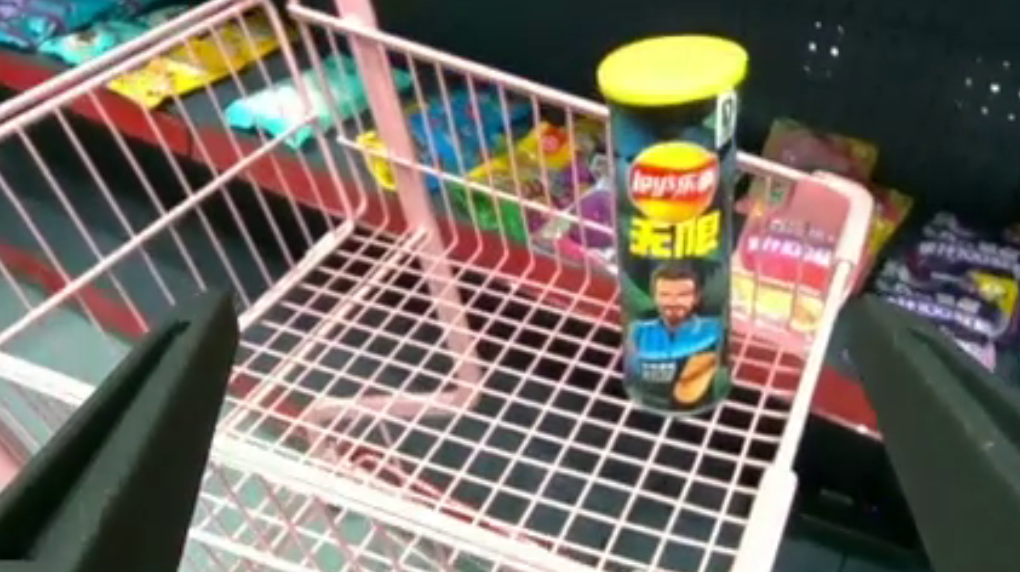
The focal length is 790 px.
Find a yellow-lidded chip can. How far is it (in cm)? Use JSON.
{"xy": [669, 78], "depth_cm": 36.2}
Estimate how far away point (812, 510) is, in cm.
94.0
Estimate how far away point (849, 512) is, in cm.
93.7
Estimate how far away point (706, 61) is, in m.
0.370
